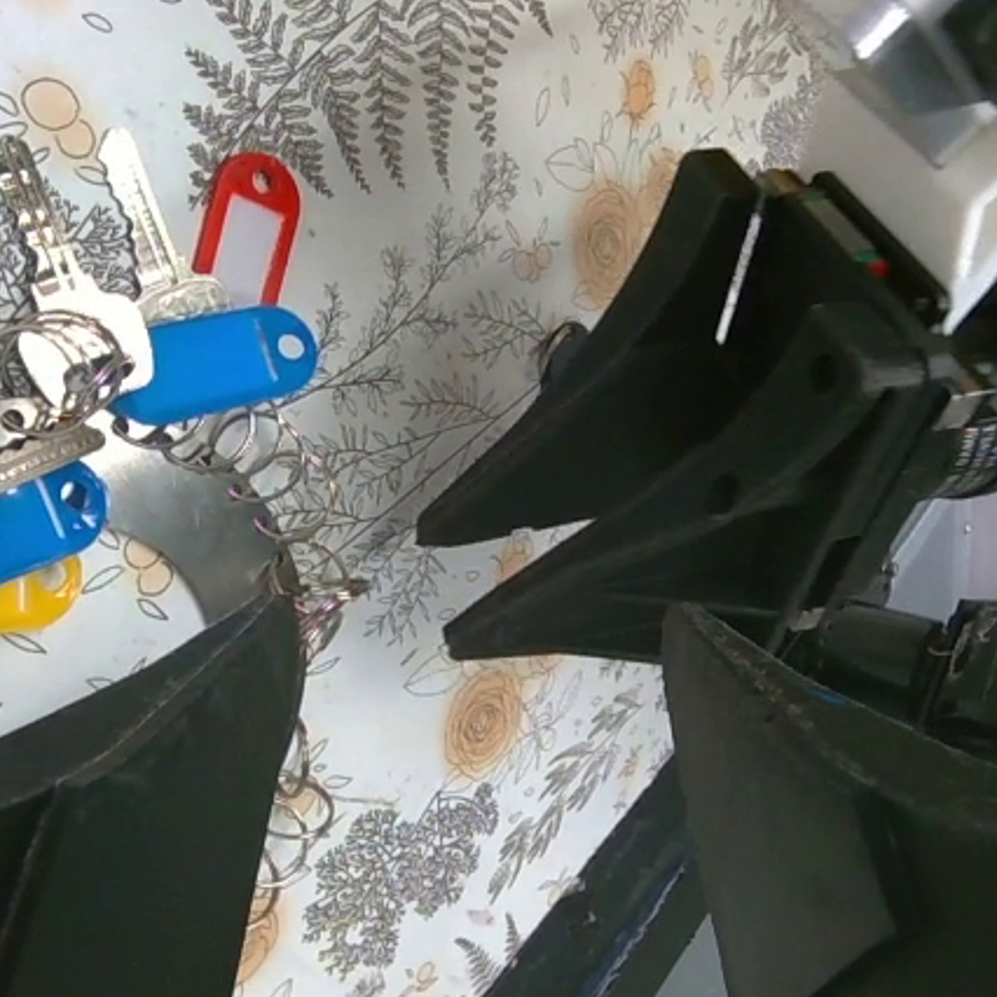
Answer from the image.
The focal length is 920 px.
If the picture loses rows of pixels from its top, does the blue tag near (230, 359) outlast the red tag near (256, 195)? Yes
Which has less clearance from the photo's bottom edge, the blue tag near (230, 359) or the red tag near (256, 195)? The blue tag
